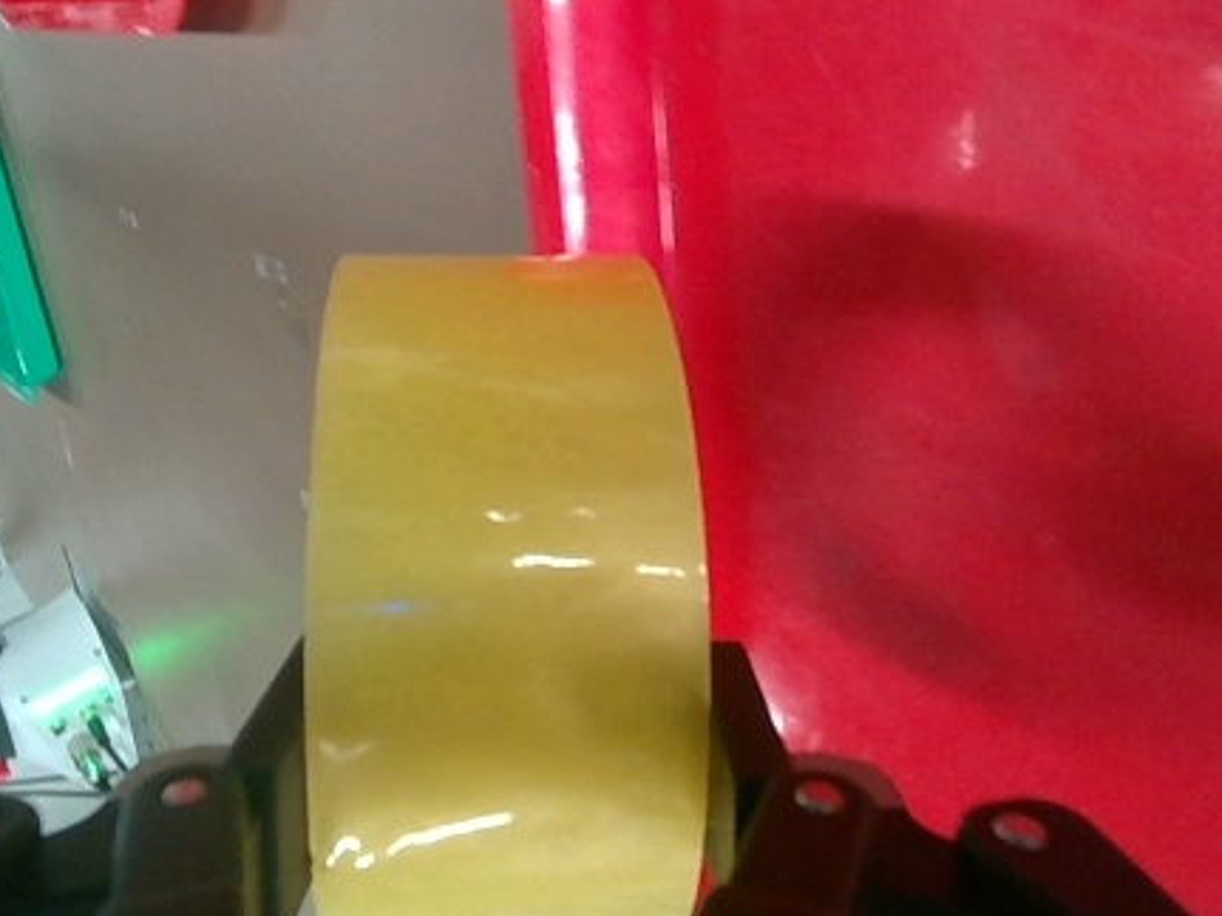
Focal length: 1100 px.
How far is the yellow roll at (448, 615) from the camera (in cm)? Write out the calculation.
Physical size ≈ 4.2 cm
Edge pixels: (307, 615), (707, 615)
Size in pixels = 707 - 307 = 400 px
Distance = focal length * physical size / size in pixels = 1100 * 4.2 / 400 = 11.6 cm
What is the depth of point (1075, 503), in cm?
22.0
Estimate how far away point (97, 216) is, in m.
0.725
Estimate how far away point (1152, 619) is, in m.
0.214
